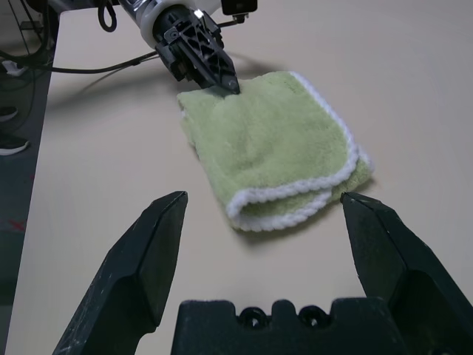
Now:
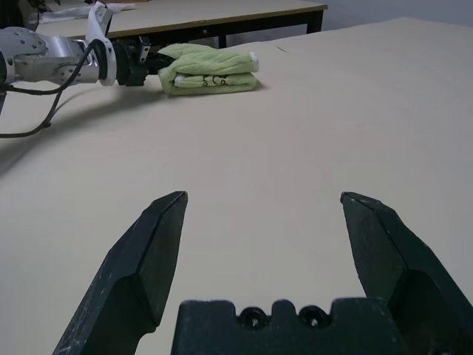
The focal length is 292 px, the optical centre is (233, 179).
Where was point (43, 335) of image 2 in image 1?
[101, 238]
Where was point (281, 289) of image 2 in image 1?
[324, 224]
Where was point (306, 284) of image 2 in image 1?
hidden
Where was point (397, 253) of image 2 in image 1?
on the gripper
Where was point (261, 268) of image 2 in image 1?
[305, 203]
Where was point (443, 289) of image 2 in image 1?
on the gripper
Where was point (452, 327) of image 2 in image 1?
on the gripper
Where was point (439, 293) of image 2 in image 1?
on the gripper
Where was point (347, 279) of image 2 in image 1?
hidden
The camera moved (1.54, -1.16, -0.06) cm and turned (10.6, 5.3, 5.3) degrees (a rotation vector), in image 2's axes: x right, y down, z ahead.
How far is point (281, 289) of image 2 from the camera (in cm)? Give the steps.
Match in image 1: (324, 224)
Lens distortion: small
Without the rotation = (324, 224) rotated by (-10.6, -5.3, -5.3) degrees = (305, 272)
Shift in x = 305 - 281 = 24 px
Pixels from centre = 305 - 233 = 72 px
Depth = (focal length * move right - pixels from centre * move ahead) / shift = (292 * 1.54 - 72 * (-0.06)) / 24 = (449.68 - (-4.32)) / 24 = 454 / 24 = 18.9 cm
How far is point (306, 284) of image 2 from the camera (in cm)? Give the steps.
Match in image 1: hidden, so can't triangulate
Estimated depth: about 18.7 cm
